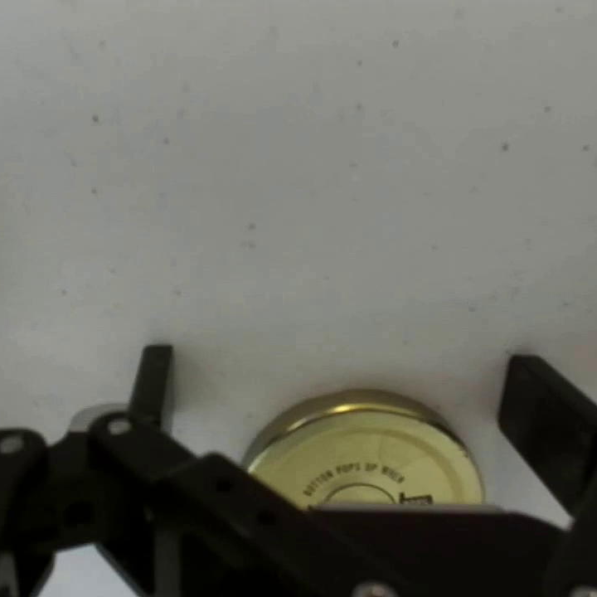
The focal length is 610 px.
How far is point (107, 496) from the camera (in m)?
0.112
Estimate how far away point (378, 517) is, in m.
0.094
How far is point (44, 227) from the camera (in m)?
0.150
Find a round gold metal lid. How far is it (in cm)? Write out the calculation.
Location: (360, 448)
Opposite edges: (248, 450), (462, 445)
Apparent size = √((462 - 248)² + (450 - 445)²) = 214 px
Real size ≈ 5.8 cm
Depth = focal length · real size / apparent size = 610 · 5.8 / 214 = 16.5 cm
